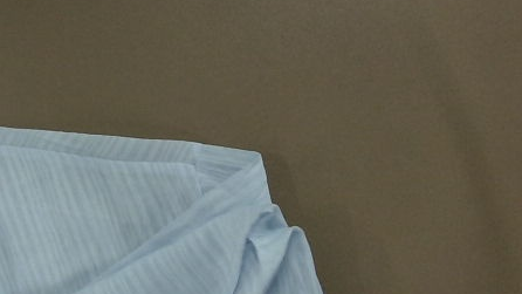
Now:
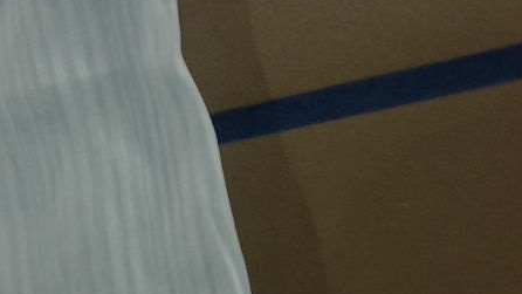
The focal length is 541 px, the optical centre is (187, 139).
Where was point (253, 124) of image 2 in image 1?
out of view
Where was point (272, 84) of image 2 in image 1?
out of view
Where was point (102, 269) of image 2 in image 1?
out of view
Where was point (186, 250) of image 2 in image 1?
out of view
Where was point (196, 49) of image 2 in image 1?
out of view
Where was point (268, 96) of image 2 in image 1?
out of view
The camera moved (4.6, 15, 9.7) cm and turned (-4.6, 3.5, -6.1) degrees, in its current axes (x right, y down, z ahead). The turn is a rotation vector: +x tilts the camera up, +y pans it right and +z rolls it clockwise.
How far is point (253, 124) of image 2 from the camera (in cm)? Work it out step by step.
Same point in image 1: out of view, so can't triangulate
Estimated depth ≈ 16.2 cm
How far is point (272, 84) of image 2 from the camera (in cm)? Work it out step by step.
Same point in image 1: out of view, so can't triangulate
Estimated depth ≈ 16.1 cm
